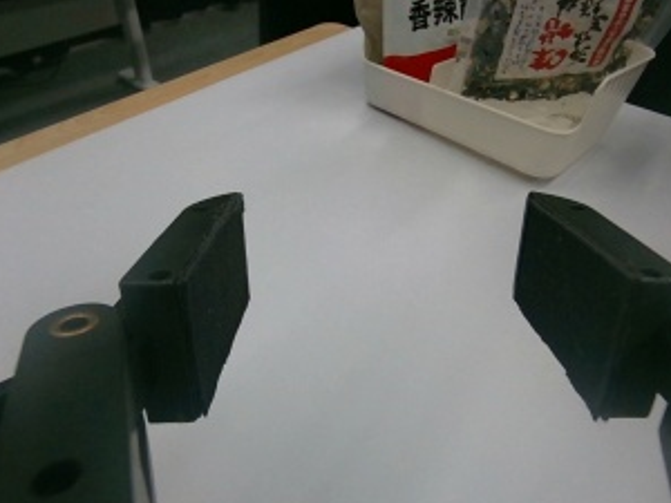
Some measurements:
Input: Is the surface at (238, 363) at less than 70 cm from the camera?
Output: Yes.
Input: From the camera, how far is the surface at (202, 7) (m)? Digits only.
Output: 2.511
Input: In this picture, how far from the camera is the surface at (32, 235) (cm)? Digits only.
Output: 34.8
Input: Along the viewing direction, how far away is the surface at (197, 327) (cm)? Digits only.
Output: 7.9
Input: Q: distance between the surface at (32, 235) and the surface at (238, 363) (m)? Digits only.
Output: 0.188
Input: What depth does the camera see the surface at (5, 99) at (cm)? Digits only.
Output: 181.1
